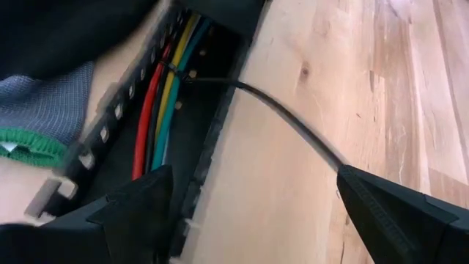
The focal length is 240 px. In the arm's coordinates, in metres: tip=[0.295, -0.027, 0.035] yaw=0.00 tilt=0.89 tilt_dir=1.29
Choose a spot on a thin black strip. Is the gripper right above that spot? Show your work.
Thin black strip: pixel (294, 125)
Spot straight below the gripper: (232, 195)
Error right in the picture ≈ 0.047 m
Error up in the picture ≈ 0.054 m
Picture right, in the arm's axes = (cos(yaw), sin(yaw)) = (cos(0.00), sin(0.00)) = (1.000, 0.000)
Picture up, in the arm's axes = (-sin(yaw), cos(yaw)) = (0.000, 1.000)
Move = error right · picture right + error up · picture up = 0.047 · (1.000, 0.000) + 0.054 · (0.000, 1.000) = (0.047, 0.054) m
Goal = tip + move = (0.295, -0.027) + (0.047, 0.054) = (0.342, 0.027) m
Distance to move = √(0.047² + 0.054²) = 0.072 m
Lined up (within 0.02 m)? 0.072 ≥ 0.02, so no
